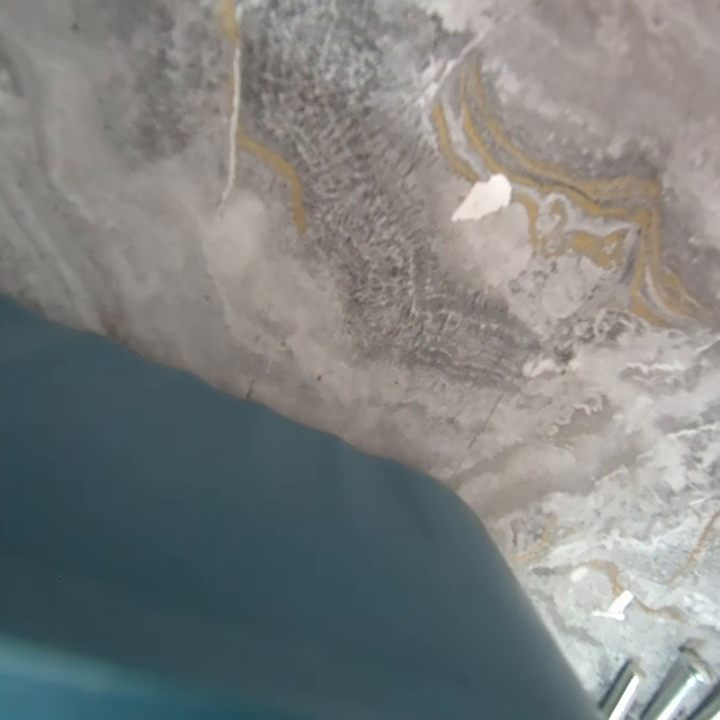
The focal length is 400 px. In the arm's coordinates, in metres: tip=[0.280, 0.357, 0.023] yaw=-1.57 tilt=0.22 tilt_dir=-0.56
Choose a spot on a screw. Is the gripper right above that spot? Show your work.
Screw: pixel (633, 676)
Where the gripper would land: (390, 549)
Error right in the picture ≈ 0.080 m
Error up in the picture ≈ -0.053 m
Picture right, in the arm's axes = (cos(yaw), sin(yaw)) = (cos(-1.57), sin(-1.57)) = (0.001, -1.000)
Picture up, in the arm's axes = (-sin(yaw), cos(yaw)) = (1.000, 0.001)
Move = error right × picture right + error up × picture up = 0.080 × (0.001, -1.000) + (-0.053) × (1.000, 0.001) = (-0.053, -0.080) m
Target = tip + move = (0.280, 0.357) + (-0.053, -0.080) = (0.227, 0.277) m
Length of the move = √((-0.053)² + (-0.080)²) = 0.096 m
Lined up (within 0.02 m)? 0.096 ≥ 0.02, so no
